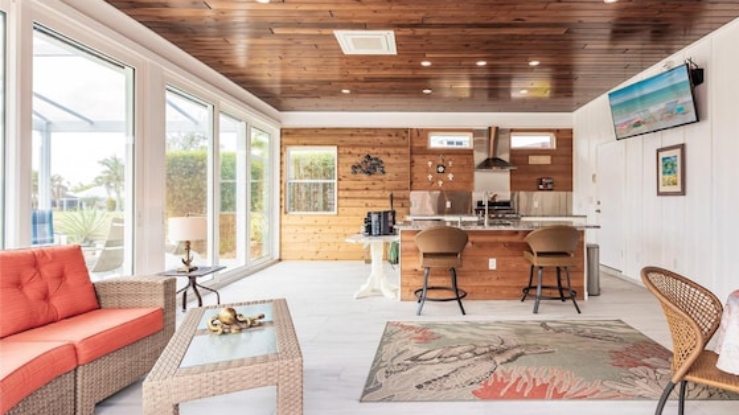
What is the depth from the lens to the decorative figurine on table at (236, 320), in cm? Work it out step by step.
Opposite edges: (208, 323), (265, 316)
Physical span parallel to the image plane ≈ 30.4 cm
Apparent span = √((265 - 208)² + (323 - 316)²) = 57 px
Focal length ≈ 420 px
Depth = focal length · physical span / apparent span = 420 · 30.4 / 57 = 224.0 cm
